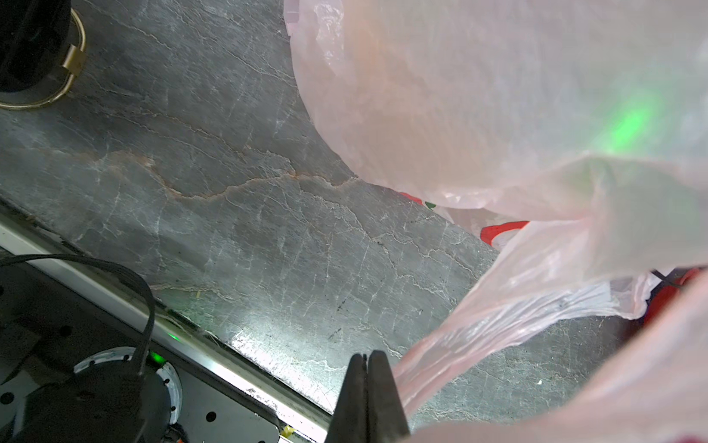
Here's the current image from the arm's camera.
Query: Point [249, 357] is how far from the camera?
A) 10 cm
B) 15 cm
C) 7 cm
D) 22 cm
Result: D
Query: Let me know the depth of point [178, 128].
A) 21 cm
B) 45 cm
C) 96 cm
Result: A
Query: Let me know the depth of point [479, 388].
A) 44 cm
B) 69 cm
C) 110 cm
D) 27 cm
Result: D
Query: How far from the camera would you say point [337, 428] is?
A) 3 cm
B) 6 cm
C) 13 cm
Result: B
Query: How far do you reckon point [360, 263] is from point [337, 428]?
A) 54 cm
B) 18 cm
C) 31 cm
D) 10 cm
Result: B
